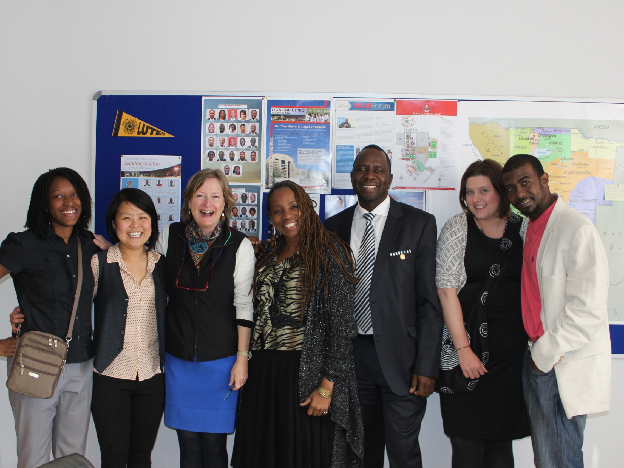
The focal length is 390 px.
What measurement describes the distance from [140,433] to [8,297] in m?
1.58

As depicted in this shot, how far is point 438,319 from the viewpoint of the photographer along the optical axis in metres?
1.86

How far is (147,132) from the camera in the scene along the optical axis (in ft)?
8.43

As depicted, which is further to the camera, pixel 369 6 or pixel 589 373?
pixel 369 6

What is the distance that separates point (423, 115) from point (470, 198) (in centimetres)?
79

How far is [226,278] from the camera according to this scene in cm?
185

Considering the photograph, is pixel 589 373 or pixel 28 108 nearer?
pixel 589 373

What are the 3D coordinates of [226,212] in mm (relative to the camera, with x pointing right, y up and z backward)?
(-430, 110, -1967)

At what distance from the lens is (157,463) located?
259 centimetres

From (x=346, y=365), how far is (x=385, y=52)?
6.38 feet

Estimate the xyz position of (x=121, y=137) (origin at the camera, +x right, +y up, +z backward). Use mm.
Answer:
(-1266, 640, -2581)

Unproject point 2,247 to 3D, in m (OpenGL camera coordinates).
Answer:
(-1.39, -0.06, -1.73)

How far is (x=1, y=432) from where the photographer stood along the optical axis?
8.61ft

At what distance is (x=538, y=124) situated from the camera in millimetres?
2489

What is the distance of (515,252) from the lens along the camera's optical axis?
1927 millimetres

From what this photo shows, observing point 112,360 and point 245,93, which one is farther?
point 245,93

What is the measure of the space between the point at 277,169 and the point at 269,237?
1.44 feet

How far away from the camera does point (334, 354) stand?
169 cm

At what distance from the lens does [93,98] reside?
2.57 metres

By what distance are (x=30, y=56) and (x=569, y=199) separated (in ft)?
12.0

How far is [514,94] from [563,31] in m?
0.49
